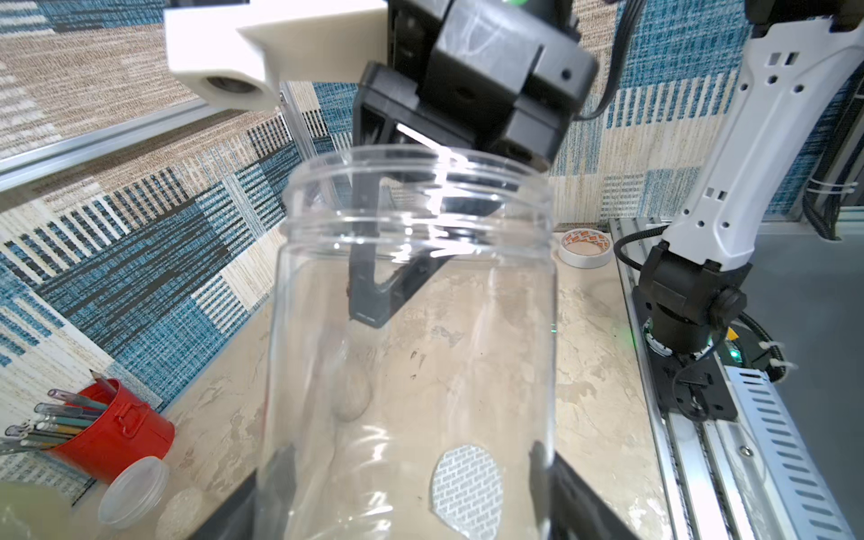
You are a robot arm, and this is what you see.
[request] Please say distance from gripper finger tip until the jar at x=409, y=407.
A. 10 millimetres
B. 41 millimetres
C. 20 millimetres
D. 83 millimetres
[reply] B.
